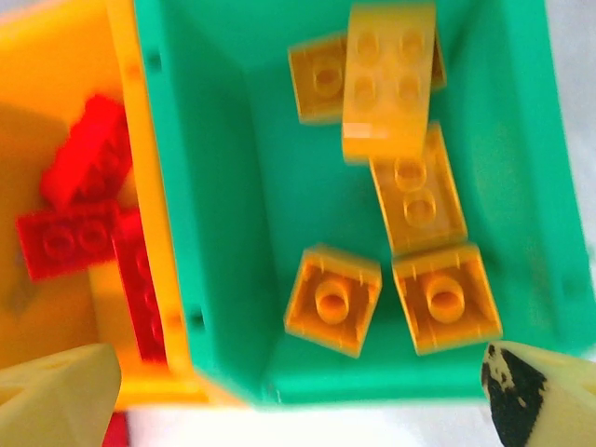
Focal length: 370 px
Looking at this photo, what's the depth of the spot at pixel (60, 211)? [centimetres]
18.9 centimetres.

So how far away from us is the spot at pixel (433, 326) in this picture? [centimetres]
14.0 centimetres.

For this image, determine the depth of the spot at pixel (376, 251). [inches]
7.2 inches.

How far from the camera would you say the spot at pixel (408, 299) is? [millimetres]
141 millimetres.

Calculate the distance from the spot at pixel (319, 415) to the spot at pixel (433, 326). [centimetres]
9.5 centimetres.

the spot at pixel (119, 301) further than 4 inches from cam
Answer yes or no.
Yes.

